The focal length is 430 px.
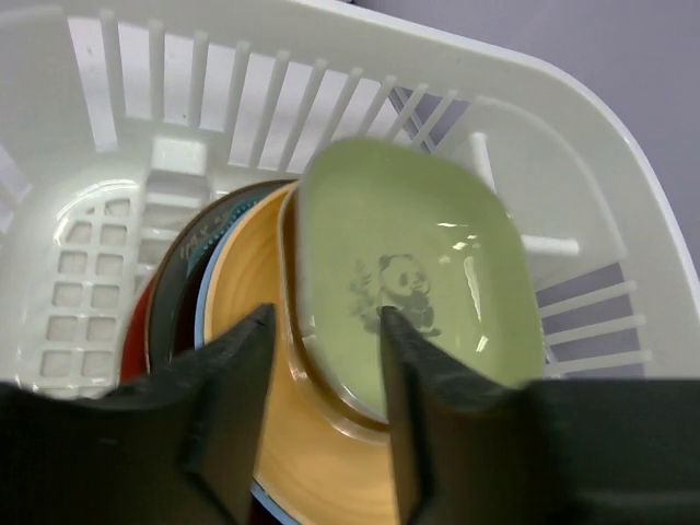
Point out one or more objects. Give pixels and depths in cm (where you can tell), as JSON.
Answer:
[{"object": "plastic bin", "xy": [568, 121], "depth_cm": 28.3}, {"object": "yellow plate", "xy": [245, 302]}, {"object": "green plate", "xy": [417, 273], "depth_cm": 23.1}]

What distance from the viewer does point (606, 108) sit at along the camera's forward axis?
274 mm

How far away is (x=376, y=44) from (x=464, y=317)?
0.159m

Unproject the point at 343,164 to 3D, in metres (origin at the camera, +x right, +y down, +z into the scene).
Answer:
(0.001, -0.054, 0.227)

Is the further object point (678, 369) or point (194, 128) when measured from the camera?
point (194, 128)

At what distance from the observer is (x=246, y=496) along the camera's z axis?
126 millimetres

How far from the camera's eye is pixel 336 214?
0.724 ft

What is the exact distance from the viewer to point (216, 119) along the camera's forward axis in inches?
11.00

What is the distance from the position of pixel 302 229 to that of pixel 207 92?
12.6cm

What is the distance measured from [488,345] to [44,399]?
0.221 meters

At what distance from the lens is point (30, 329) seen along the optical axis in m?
0.258

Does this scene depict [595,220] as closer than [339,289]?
No

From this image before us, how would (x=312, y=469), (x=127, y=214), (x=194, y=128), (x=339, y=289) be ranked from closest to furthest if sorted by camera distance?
(x=312, y=469) < (x=339, y=289) < (x=194, y=128) < (x=127, y=214)

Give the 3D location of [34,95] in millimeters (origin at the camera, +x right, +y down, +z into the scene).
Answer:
(-163, -91, 225)

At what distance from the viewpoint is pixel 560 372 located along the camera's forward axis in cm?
30.2

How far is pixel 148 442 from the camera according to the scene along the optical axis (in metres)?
0.063

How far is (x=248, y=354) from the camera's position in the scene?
12.2cm

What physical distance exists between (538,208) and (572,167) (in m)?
0.034
